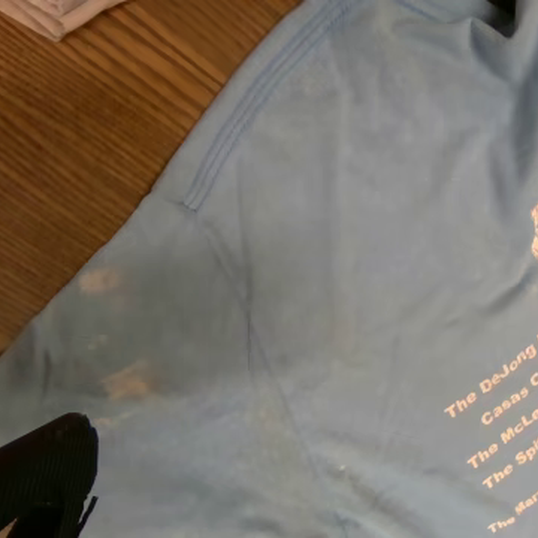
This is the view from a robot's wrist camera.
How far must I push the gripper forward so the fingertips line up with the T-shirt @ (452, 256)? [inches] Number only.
7.0
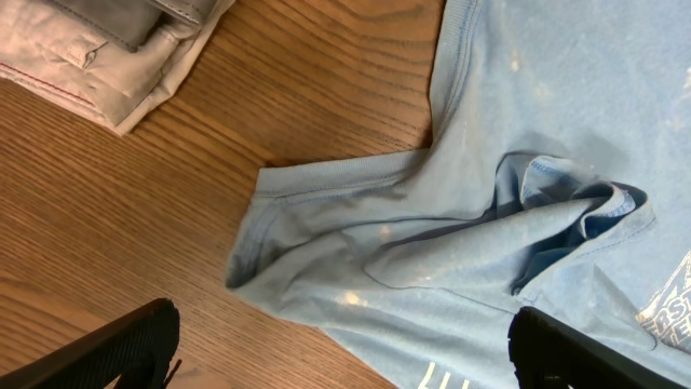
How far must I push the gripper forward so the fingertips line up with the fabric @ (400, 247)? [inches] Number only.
4.4
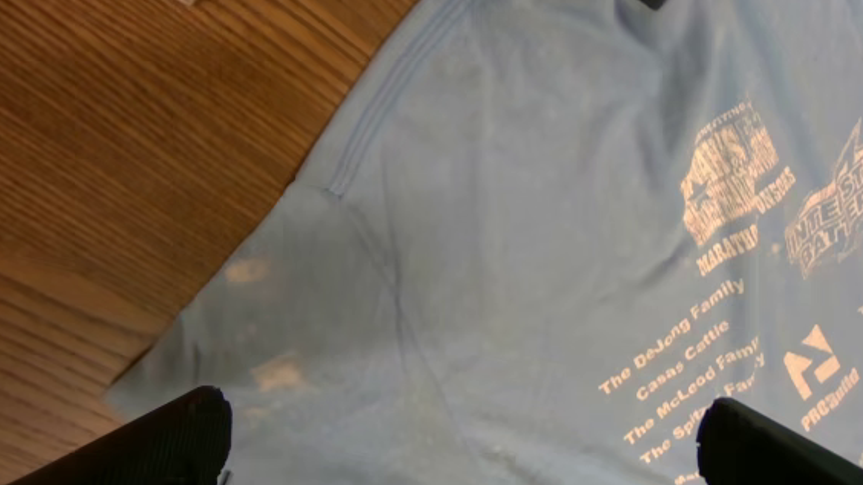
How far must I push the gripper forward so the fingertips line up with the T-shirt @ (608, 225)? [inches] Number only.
7.0
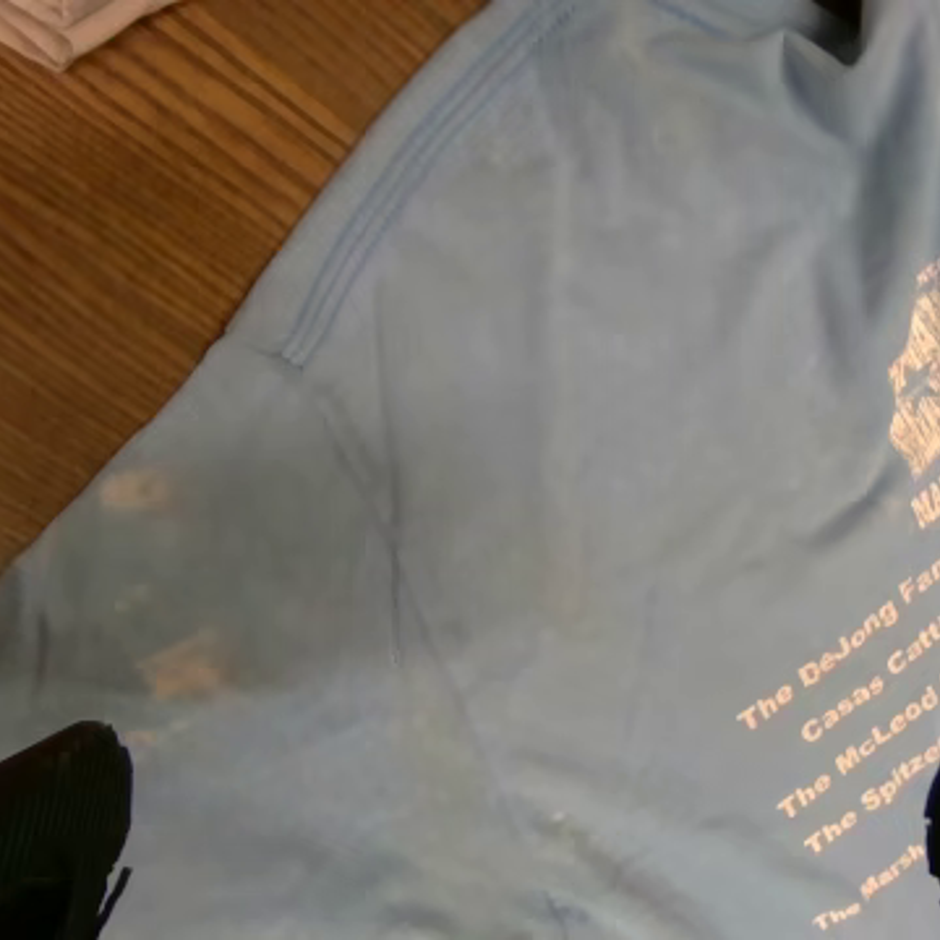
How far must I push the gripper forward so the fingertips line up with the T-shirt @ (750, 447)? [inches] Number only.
7.0
